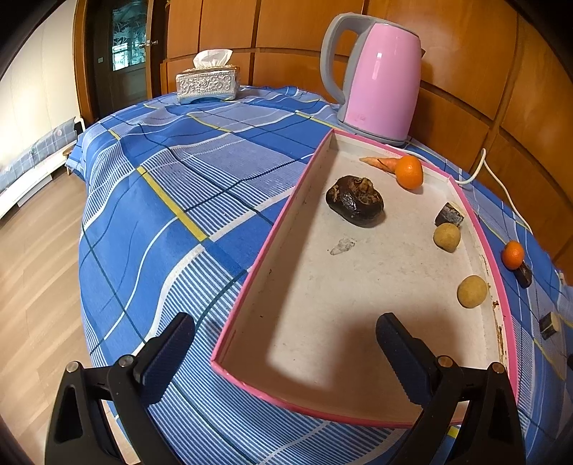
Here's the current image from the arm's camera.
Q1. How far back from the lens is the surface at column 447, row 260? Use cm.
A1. 16.2 cm.

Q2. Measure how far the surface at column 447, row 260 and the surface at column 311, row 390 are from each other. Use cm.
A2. 16.4 cm.

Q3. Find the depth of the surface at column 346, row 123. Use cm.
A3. 34.4 cm.

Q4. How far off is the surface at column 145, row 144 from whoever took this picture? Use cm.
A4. 26.0 cm.

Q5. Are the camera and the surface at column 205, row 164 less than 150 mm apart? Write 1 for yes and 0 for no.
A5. 0

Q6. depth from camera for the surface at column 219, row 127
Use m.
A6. 0.318 m.

